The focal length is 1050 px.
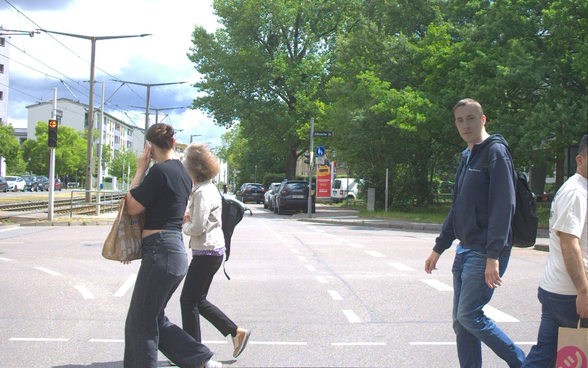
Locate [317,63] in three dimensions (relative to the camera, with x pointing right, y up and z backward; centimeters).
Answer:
(193, 877, -7977)

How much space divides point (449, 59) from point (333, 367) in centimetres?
3640

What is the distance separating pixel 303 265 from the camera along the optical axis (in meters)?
17.5

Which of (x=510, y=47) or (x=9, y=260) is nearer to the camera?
(x=9, y=260)

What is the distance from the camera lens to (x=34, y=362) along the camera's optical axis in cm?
824

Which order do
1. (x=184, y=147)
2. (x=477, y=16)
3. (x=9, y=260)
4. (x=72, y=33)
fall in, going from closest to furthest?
(x=184, y=147) → (x=9, y=260) → (x=477, y=16) → (x=72, y=33)

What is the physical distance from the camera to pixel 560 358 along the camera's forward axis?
17.3 feet

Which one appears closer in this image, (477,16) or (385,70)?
(477,16)

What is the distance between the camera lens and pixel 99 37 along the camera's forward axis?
199 feet

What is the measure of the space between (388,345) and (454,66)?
34915 millimetres

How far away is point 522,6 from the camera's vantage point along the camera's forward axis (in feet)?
124

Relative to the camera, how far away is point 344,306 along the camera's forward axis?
12.0 meters

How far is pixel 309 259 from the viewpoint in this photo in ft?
61.0

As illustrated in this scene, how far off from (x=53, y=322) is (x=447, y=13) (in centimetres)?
3677

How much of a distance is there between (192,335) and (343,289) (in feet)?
24.4

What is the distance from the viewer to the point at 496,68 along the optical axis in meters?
39.7

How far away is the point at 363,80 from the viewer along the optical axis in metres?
52.3

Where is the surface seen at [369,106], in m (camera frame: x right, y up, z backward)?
(3.64, 3.42, -49.31)

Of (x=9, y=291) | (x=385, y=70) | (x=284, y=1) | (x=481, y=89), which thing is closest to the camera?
(x=9, y=291)

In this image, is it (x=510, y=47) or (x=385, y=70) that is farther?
(x=385, y=70)

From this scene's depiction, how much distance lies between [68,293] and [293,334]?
3997 millimetres

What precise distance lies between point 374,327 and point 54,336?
3.09 m

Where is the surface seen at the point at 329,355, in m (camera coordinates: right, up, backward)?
(0.31, -1.44, -8.68)
